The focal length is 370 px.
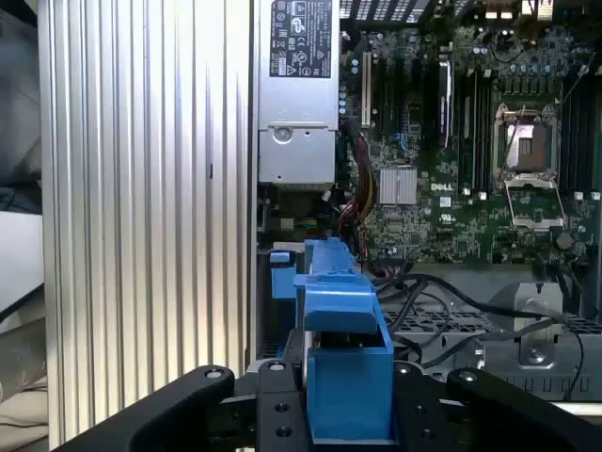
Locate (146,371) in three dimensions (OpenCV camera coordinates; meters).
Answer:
(-0.197, 0.179, 0.472)

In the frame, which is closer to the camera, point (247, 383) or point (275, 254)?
point (247, 383)

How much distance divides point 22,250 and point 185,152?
12.77 inches

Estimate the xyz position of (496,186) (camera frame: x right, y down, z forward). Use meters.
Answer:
(0.239, -0.054, 0.451)

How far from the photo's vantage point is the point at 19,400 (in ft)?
1.979

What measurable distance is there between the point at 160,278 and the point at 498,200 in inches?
16.96

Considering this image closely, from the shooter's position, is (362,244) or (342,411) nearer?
(342,411)

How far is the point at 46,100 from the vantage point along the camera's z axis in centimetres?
46.2

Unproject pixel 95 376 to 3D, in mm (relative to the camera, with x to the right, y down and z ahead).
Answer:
(-262, 186, 471)

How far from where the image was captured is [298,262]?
32.5 centimetres

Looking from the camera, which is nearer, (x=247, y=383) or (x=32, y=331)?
(x=247, y=383)

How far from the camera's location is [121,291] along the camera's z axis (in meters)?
0.470

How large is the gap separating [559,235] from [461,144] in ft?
0.550

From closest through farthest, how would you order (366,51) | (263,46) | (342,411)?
(342,411) < (263,46) < (366,51)

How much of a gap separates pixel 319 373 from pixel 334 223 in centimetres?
30.7

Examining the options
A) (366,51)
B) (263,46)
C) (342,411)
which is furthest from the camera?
(366,51)

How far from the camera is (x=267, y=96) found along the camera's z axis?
303 mm

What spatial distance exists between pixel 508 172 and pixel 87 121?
524 millimetres

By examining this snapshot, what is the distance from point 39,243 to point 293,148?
0.475 m

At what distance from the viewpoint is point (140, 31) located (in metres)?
0.461

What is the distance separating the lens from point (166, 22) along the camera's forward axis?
46.1 cm

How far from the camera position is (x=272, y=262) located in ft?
1.046

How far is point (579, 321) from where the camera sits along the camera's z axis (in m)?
0.422
